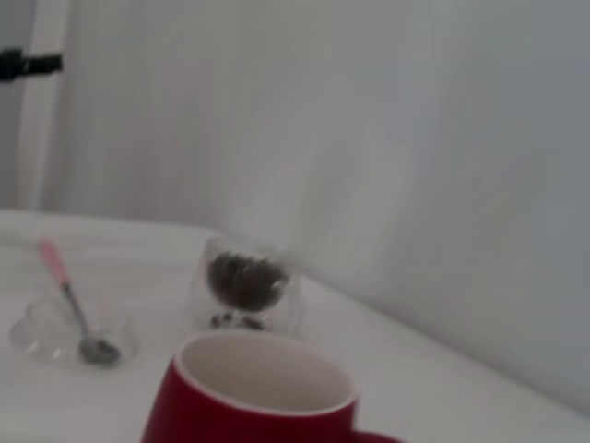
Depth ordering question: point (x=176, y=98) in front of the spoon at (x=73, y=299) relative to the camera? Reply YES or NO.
NO
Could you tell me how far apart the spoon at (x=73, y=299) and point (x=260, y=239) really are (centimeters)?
39.8cm
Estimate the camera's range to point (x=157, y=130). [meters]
1.074m
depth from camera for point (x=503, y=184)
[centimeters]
57.0cm
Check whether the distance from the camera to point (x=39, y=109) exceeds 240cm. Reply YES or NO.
NO
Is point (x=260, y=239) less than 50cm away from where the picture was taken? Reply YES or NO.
NO
